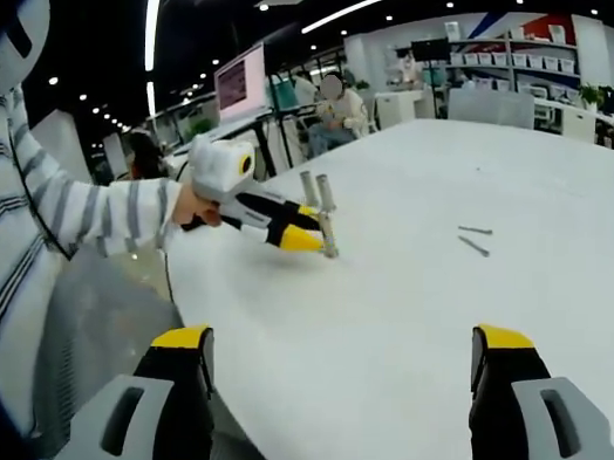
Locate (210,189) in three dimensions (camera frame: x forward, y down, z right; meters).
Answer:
(0.277, -0.047, -0.116)

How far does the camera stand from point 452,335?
178mm

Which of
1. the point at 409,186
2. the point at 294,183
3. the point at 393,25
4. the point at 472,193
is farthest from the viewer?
the point at 393,25

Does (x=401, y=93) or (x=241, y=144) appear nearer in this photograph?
(x=241, y=144)

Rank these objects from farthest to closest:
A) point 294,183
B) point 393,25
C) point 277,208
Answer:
point 393,25 > point 294,183 > point 277,208

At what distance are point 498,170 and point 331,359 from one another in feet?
1.649

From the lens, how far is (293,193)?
0.552m

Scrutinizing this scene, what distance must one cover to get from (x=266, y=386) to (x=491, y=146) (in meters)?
0.753

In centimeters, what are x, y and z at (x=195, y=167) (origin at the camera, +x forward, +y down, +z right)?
(26.6, -7.1, -13.3)

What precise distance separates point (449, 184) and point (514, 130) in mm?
635

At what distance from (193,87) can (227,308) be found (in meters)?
5.992

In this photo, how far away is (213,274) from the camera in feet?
1.174

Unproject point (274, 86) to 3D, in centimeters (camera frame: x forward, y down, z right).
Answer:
(174.6, -114.5, -28.6)

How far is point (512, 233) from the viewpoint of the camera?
0.250 meters

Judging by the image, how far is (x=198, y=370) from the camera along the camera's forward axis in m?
0.100

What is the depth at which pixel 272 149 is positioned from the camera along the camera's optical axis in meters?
2.090

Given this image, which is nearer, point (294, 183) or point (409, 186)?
point (409, 186)

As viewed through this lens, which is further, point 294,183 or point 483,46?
point 483,46

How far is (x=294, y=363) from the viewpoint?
204 millimetres

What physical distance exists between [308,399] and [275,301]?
129 mm

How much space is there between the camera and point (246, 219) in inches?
11.47

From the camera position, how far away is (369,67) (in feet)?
15.701

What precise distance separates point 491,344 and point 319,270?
22.8cm
